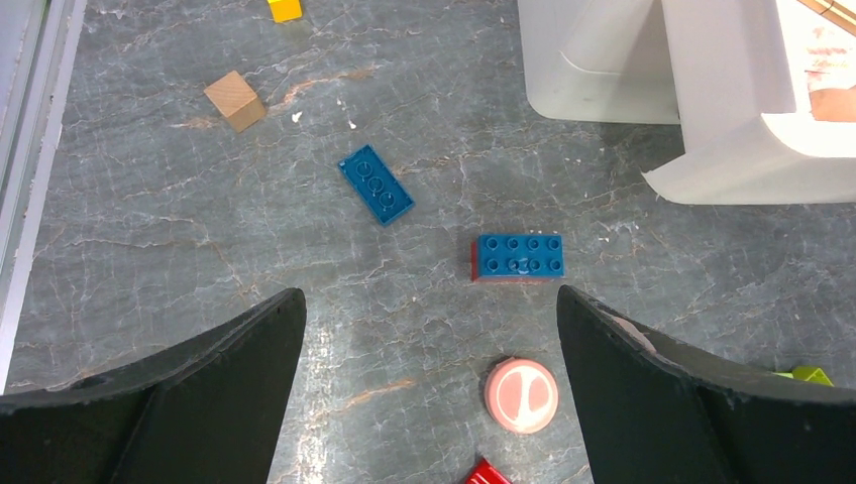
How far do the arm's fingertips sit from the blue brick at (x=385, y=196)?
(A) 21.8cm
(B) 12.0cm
A
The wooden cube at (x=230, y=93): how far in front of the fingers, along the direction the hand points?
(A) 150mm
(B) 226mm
B
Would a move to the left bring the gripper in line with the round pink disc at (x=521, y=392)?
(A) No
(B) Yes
A
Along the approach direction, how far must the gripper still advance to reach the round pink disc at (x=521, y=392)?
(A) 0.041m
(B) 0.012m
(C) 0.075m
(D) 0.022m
A
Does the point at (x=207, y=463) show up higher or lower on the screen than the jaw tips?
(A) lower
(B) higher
A
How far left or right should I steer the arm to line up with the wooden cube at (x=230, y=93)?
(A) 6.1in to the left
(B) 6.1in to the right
A
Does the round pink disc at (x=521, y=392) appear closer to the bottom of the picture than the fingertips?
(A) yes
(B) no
A
